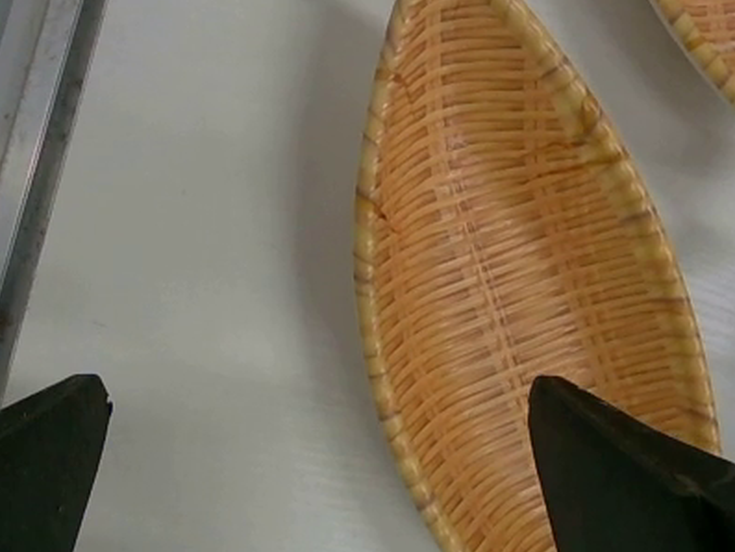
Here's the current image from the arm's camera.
- How far does the camera sit from the surface at x=550, y=91? Tell me briefly.
- Looks like 0.220 meters.
- how far the surface at x=550, y=91 from the surface at x=685, y=376
Tell me briefly.
- That's roughly 0.100 meters.
- Any idea how far the surface at x=99, y=426 is from the surface at x=306, y=95? Tell me briefly.
- Roughly 0.134 meters in a straight line.
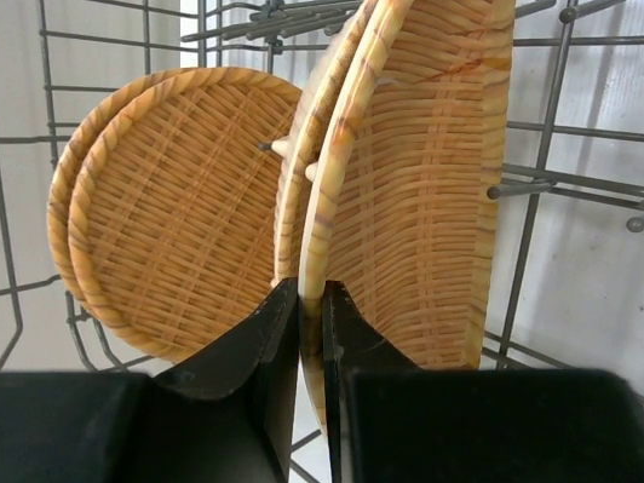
- How far does the camera sit from the surface at x=605, y=269? Tell me briefly.
- Looks like 0.240 meters.
- how far the surface at x=145, y=108 from the surface at x=26, y=159
Tell me briefly.
- That's roughly 0.319 meters.
- Any idea how far the surface at x=601, y=222 is from the surface at x=521, y=327? Tell me briefly.
- Roughly 0.078 meters in a straight line.
